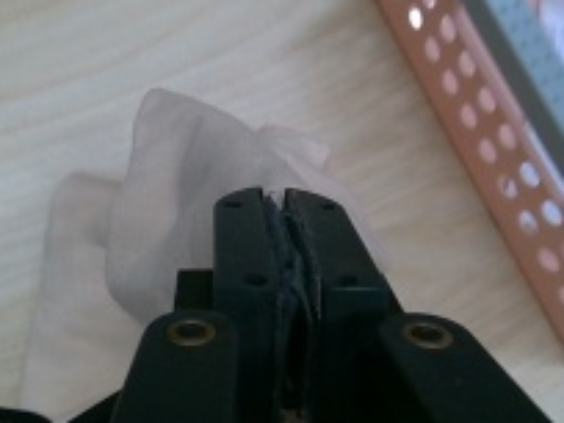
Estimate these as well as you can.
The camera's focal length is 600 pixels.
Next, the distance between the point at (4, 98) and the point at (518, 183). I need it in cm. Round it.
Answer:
Around 20 centimetres
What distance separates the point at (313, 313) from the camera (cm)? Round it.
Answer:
Around 9 centimetres
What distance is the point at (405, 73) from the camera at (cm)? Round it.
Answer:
Around 26 centimetres
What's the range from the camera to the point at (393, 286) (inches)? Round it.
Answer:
Around 9 inches
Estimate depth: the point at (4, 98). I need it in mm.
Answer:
Around 236 millimetres
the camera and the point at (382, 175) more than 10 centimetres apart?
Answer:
Yes
